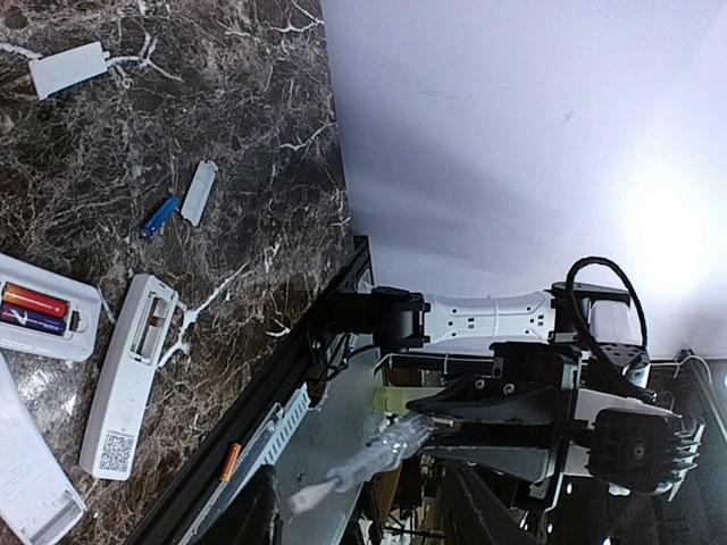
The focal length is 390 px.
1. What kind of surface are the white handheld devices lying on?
They are lying on a dark brown, marble-patterned surface with white veins.
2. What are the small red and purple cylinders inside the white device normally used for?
Powering small electronic devices
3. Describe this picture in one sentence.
White remotes with open battery compartments, loose covers and a blue battery-like object lie on a dark marbled surface, with a black and white robot arm at the right.
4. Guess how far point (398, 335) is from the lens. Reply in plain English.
The z-distance from the camera to point (398, 335) is 532 millimeters.
